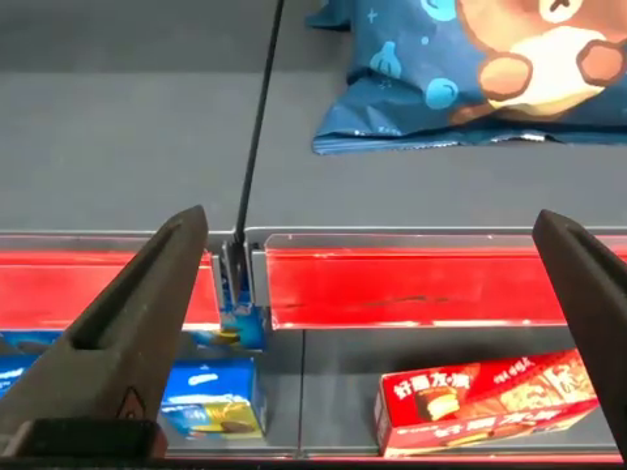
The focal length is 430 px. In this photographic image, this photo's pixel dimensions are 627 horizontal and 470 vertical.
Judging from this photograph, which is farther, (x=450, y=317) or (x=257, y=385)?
(x=257, y=385)

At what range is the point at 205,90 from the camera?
24.1cm

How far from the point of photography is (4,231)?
186mm

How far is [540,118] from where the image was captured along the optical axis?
18.5cm

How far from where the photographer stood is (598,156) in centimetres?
19.4

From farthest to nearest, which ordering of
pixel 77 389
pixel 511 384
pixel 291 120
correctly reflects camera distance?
pixel 511 384 → pixel 291 120 → pixel 77 389

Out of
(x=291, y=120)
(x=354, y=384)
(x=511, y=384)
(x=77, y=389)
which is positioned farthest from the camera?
(x=354, y=384)

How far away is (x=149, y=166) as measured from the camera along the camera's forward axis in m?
0.206

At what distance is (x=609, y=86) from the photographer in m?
0.168

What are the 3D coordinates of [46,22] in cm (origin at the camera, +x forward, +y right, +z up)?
(29.7, -17.8, 14.3)

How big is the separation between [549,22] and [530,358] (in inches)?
13.34

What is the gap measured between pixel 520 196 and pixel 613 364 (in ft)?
0.361

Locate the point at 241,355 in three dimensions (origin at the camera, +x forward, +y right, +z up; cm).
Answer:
(49.9, -8.3, -13.9)

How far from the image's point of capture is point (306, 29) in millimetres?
278

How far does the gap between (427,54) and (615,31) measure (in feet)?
0.239

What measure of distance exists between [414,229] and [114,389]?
0.416 feet

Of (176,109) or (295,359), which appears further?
(295,359)

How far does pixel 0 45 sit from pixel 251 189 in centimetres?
21.7

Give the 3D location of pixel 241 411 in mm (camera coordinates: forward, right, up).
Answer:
(404, -67, -165)

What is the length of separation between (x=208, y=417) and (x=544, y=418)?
32.3 cm

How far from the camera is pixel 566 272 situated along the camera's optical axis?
0.103 metres

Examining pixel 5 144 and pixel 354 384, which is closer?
pixel 5 144

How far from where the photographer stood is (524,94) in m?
0.172
